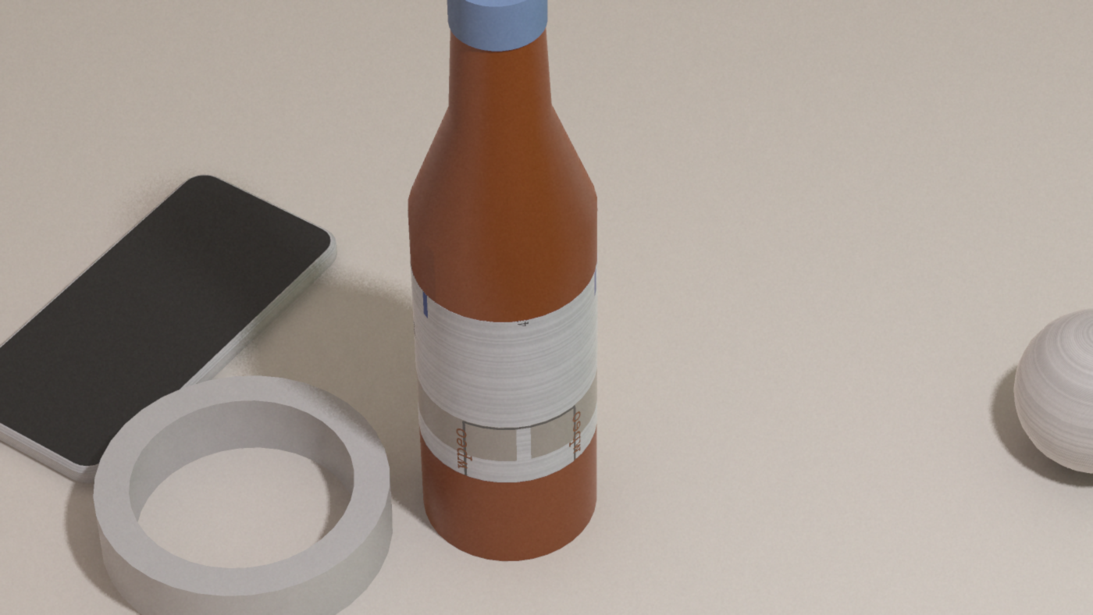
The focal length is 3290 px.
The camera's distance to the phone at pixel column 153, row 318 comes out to one thousand one hundred eighty-six millimetres.
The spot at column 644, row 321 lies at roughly one thousand one hundred ninety-four millimetres from the camera.
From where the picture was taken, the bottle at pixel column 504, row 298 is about one thousand twenty-five millimetres away.
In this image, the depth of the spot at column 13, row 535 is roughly one thousand one hundred twenty-four millimetres.
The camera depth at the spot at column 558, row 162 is one thousand eleven millimetres.
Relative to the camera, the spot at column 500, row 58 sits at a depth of nine hundred seventy-six millimetres.
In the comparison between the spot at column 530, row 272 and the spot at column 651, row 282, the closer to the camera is the spot at column 530, row 272.
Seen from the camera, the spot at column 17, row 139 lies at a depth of one thousand two hundred sixty-seven millimetres.
